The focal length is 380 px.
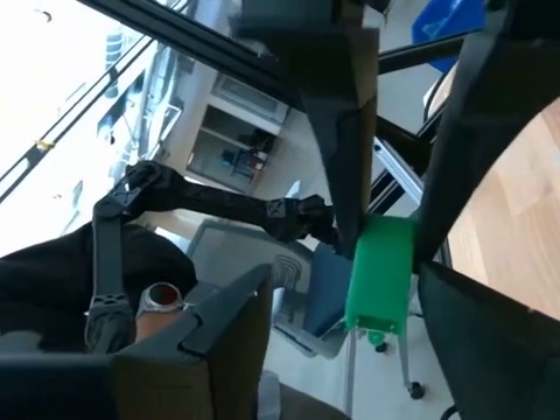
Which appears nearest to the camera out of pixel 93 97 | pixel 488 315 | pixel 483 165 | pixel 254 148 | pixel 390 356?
pixel 488 315

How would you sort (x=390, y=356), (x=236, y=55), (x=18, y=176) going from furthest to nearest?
(x=18, y=176), (x=390, y=356), (x=236, y=55)

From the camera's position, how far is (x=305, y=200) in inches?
28.90

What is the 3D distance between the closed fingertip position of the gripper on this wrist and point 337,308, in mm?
1319

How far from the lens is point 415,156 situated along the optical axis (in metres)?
0.552

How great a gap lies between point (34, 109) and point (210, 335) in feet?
13.751

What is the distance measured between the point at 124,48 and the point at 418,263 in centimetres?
486.1

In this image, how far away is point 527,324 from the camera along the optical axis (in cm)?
6.3

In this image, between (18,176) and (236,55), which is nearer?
(236,55)

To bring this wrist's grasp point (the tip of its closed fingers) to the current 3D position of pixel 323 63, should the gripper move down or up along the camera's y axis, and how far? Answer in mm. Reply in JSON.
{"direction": "up", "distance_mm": 53}

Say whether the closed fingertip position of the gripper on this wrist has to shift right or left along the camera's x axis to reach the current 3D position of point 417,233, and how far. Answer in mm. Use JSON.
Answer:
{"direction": "right", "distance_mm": 22}

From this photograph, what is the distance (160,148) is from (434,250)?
5102mm

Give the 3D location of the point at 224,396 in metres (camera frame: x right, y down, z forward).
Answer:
(-0.009, 0.032, 0.065)

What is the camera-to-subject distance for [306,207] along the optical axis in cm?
71.6

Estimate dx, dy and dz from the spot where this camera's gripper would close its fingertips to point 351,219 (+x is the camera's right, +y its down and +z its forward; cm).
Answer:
(0.3, -1.6, 0.5)

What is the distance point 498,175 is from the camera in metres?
0.412

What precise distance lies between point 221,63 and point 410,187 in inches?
12.00

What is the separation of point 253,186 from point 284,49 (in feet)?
16.383

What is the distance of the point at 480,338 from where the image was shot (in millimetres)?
71

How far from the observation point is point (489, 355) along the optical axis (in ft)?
0.224

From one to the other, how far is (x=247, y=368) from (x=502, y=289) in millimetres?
349

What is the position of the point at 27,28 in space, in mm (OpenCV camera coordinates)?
(-1999, -1442, 3130)

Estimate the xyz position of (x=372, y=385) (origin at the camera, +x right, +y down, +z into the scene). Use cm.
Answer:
(47.4, 89.4, 187.2)

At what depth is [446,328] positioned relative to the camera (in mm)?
85

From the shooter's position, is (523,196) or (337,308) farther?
(337,308)

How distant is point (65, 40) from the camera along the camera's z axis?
360.0 centimetres

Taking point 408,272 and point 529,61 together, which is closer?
point 529,61
